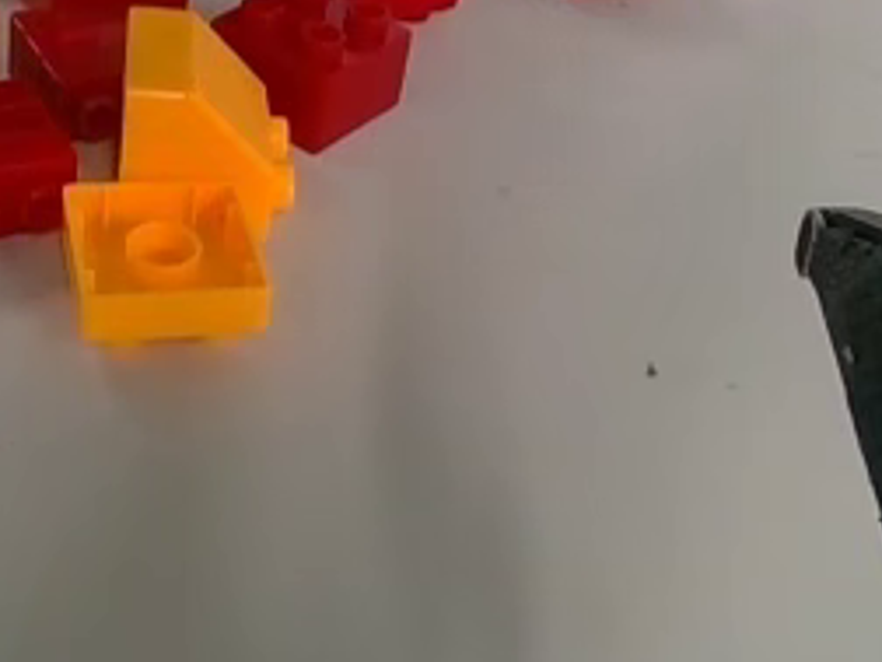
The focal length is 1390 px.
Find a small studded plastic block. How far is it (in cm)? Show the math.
Location: (166, 264)
Edges: (72, 268), (260, 254)
Apparent size = √((260 - 72)² + (268 - 254)²) = 189 px
Real size ≈ 3.1 cm
Depth = focal length × real size / apparent size = 1390 × 3.1 / 189 = 22.8 cm
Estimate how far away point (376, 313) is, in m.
0.24
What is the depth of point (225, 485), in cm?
20.5
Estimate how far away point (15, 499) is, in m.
0.20
